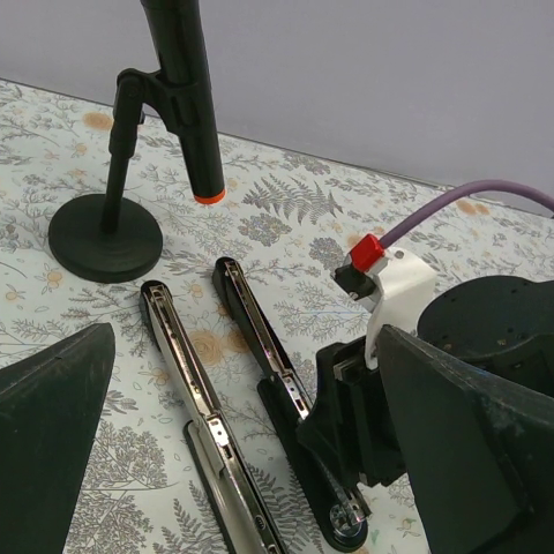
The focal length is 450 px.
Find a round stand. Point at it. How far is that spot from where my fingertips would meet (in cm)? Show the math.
Where the fingertips would meet: pixel (246, 336), depth ≈ 14.9 cm
Round stand: pixel (119, 256), depth ≈ 45.1 cm
Forward = object depth - fingertip depth = 45.1 - 14.9 = 30.2 cm
Right of the fingertips ≈ -12.9 cm
Down from the fingertips ≈ -4.2 cm
Total distance = sqrt(forward^2 + right^2 + down^2) = sqrt(30.2^2 + (-12.9)^2 + (-4.2)^2) = 33.1 cm
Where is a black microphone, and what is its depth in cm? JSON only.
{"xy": [173, 20], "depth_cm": 30.7}
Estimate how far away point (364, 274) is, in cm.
28.0
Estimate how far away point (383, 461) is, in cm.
29.0
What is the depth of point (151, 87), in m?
0.349
